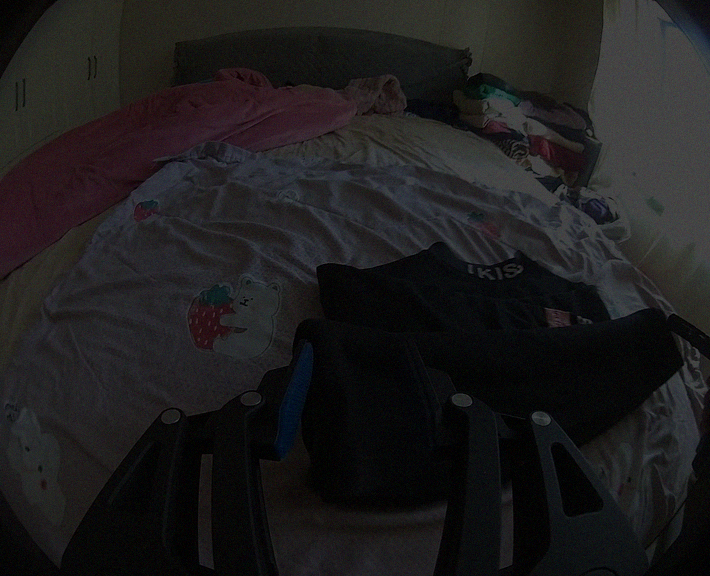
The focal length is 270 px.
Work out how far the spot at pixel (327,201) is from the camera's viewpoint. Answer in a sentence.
The spot at pixel (327,201) appears at a camera distance of 14.7 inches.
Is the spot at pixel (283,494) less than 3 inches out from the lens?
no
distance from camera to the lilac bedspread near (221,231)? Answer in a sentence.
The scene depth at the lilac bedspread near (221,231) is 12.4 inches.
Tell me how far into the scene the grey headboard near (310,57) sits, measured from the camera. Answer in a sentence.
Looking through the camera, the grey headboard near (310,57) is about 53.5 inches away.
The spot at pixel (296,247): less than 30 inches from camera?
yes
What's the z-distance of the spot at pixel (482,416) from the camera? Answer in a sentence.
The z-distance from the camera to the spot at pixel (482,416) is 2.5 inches.
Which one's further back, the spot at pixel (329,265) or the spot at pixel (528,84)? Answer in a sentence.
From the camera's viewpoint, the farther of the spot at pixel (329,265) and the spot at pixel (528,84) is the spot at pixel (528,84).
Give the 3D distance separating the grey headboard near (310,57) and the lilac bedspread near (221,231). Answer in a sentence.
The 3D distance between the grey headboard near (310,57) and the lilac bedspread near (221,231) comes to 70.2 inches.
